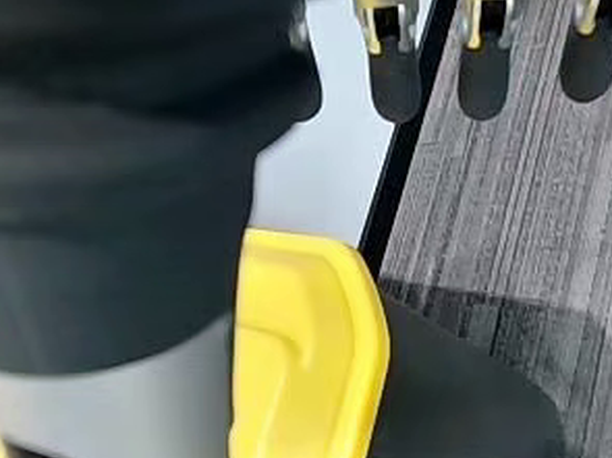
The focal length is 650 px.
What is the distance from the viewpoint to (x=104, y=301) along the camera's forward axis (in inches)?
2.50

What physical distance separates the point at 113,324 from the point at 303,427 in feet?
0.920

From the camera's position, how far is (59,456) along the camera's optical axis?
73 mm

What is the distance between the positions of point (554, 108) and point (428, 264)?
0.241m

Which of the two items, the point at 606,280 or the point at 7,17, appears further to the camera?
the point at 606,280

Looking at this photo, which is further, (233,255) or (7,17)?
(233,255)

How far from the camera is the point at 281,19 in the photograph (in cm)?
6.1

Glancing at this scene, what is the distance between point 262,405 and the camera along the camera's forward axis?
1.144 ft

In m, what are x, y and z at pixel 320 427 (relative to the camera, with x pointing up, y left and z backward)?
(-0.099, -0.008, -0.324)

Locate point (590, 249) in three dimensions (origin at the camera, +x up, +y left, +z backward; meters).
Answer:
(-0.022, -0.304, -0.673)

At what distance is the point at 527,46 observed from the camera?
825 millimetres

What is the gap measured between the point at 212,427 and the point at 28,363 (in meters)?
0.022

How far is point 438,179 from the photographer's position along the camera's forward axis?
83.8cm

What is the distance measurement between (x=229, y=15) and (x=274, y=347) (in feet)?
1.031

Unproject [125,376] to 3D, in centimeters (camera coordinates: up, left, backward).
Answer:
(-1.5, 1.8, -6.8)

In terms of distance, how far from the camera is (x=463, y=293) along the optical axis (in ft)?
2.462

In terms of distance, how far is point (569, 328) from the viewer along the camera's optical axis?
2.151ft

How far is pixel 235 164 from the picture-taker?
0.065 meters

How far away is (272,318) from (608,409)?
16.18 inches

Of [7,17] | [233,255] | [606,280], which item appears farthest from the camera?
[606,280]

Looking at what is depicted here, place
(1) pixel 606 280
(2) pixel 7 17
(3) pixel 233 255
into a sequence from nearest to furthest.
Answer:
(2) pixel 7 17 < (3) pixel 233 255 < (1) pixel 606 280

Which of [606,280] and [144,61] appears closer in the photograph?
[144,61]
